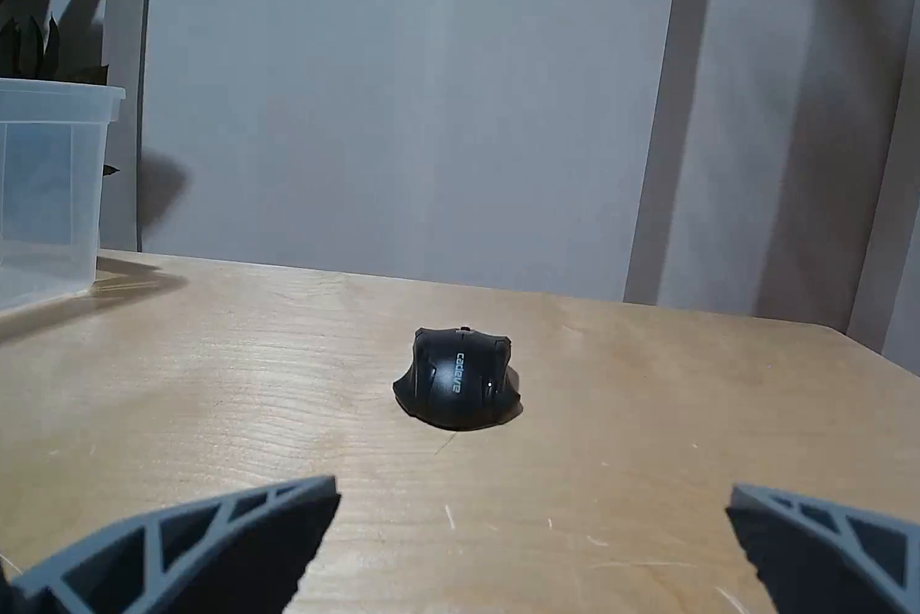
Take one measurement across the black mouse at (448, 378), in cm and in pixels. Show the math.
Actual span ≈ 7.1 cm
Edges: (395, 381), (510, 376)
Span in pixels = √((510 − 395)² + (381 − 376)²) = 115 px
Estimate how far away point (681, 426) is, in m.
0.364
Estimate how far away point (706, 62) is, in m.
1.594
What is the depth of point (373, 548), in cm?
22.1
